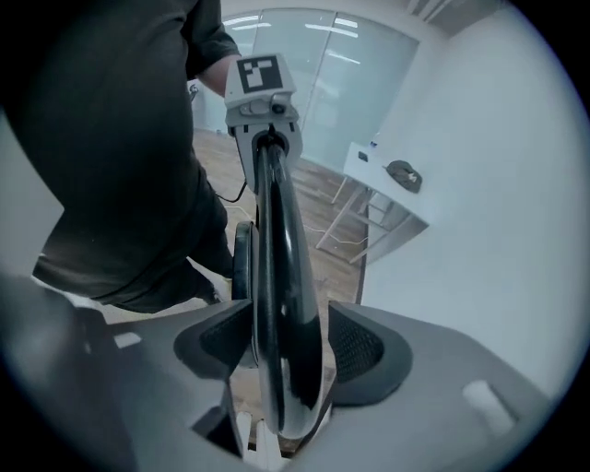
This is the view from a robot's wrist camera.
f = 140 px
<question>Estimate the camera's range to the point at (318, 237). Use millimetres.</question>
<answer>Looks like 1372 millimetres.</answer>
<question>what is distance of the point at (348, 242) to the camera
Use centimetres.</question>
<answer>Close to 138.5 centimetres.</answer>
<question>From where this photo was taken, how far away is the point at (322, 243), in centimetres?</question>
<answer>That's 125.2 centimetres.</answer>
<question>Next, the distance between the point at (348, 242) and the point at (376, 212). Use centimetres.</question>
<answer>I get 52.6 centimetres.</answer>
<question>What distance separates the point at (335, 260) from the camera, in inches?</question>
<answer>Around 49.0 inches.</answer>
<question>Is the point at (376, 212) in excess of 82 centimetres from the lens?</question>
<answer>Yes</answer>
